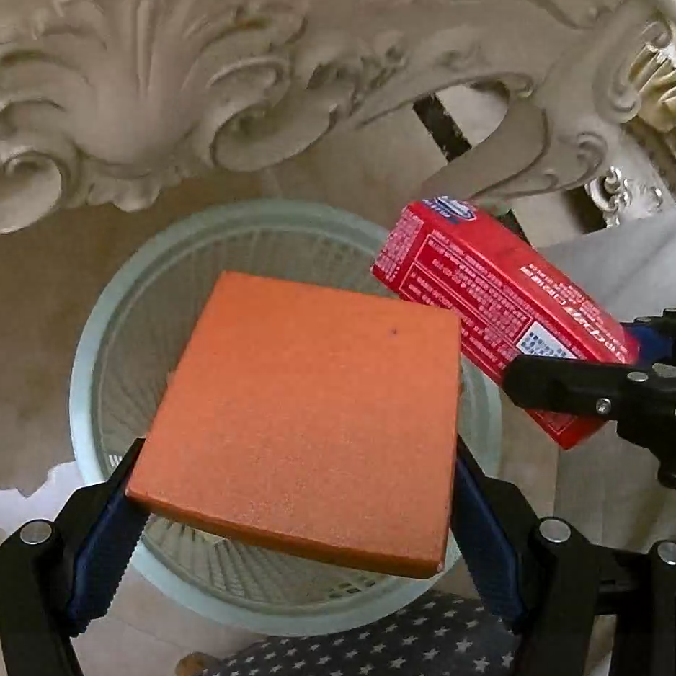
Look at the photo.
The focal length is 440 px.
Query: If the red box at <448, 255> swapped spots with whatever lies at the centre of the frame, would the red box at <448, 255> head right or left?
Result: left
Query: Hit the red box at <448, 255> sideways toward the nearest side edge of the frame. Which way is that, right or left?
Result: right
